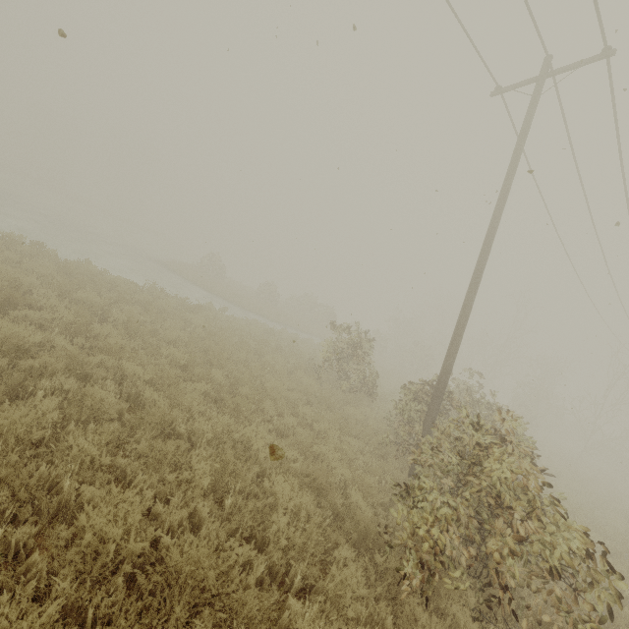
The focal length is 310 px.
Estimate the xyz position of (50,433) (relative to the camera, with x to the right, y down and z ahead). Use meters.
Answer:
(-3.37, 1.52, 4.02)

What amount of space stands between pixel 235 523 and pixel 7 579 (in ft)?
6.76

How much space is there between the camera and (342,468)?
21.7 ft

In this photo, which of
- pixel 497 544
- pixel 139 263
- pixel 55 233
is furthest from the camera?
pixel 139 263

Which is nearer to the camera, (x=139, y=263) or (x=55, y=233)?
(x=55, y=233)

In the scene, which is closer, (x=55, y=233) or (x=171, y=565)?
(x=171, y=565)

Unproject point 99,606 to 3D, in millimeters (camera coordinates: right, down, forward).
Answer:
(-1788, 2435, 2619)

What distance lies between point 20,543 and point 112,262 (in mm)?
19107

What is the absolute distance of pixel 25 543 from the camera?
2988mm

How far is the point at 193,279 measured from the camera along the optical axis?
25.4m

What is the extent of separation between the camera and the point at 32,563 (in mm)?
2768

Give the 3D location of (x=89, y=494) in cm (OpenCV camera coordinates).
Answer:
(-252, 202, 353)

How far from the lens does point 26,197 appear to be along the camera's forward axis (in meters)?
29.0

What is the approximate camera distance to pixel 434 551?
427 cm

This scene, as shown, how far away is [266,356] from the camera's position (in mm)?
11672

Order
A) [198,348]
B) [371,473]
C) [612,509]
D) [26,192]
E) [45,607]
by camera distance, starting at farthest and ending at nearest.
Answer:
[26,192] > [612,509] > [198,348] > [371,473] > [45,607]

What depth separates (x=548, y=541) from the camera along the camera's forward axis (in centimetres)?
394

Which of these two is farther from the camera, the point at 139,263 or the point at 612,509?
the point at 139,263

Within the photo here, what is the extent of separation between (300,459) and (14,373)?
4.89 m

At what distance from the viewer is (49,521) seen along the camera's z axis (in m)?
3.35
